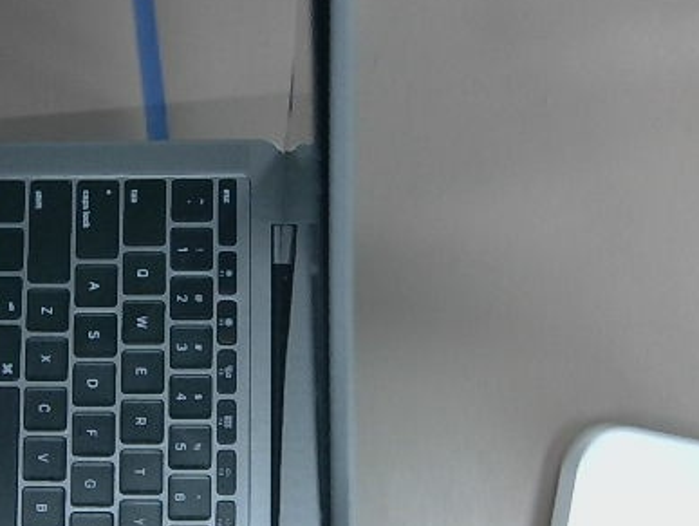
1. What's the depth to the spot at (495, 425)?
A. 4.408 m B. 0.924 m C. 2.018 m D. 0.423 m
D.
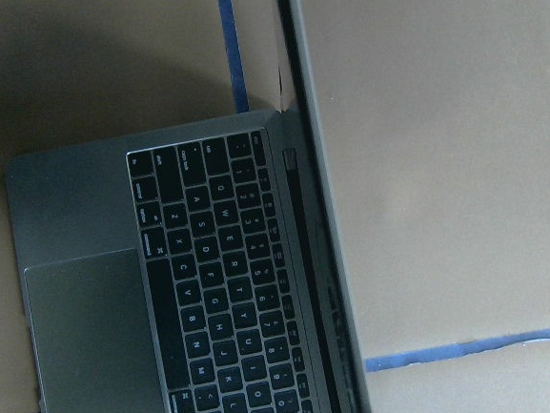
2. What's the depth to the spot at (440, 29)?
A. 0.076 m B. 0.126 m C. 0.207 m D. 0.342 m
D.
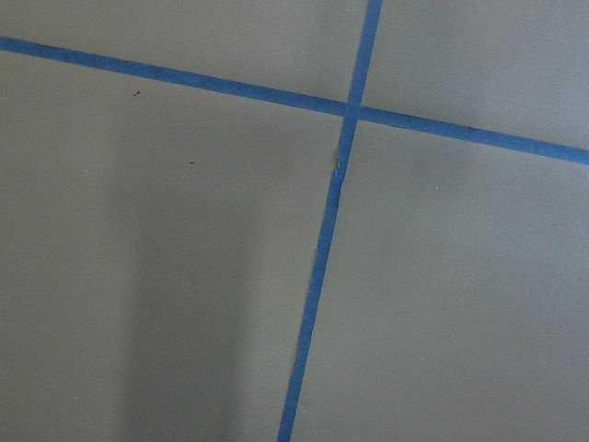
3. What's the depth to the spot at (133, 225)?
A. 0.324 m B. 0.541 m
A.
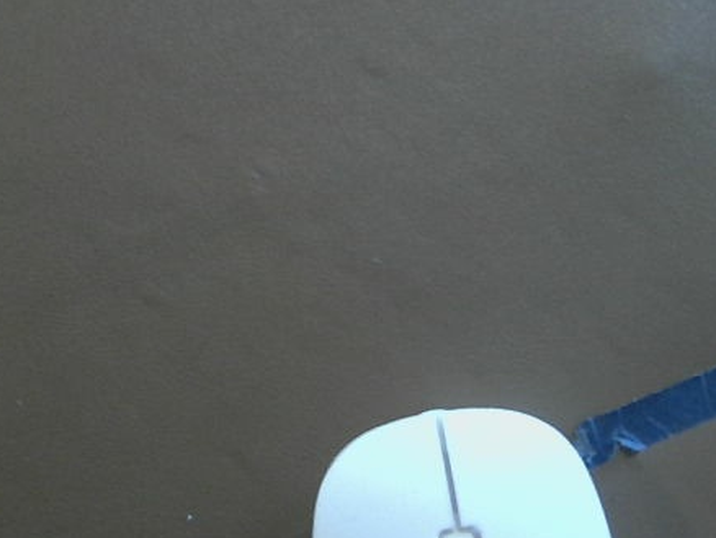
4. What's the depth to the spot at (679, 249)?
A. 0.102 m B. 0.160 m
B.
